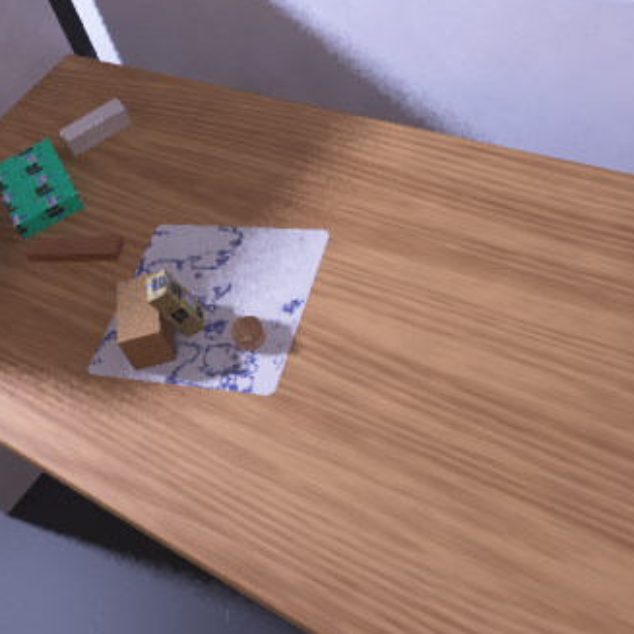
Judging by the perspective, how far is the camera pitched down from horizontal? Around 49°.
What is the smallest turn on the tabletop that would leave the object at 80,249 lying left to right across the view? Around 10°.
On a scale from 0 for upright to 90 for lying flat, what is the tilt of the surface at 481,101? Around 0°.
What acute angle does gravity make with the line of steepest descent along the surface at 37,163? Around 90°.
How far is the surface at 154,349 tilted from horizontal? Around 90°.
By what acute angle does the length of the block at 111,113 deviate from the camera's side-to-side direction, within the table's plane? Around 33°.
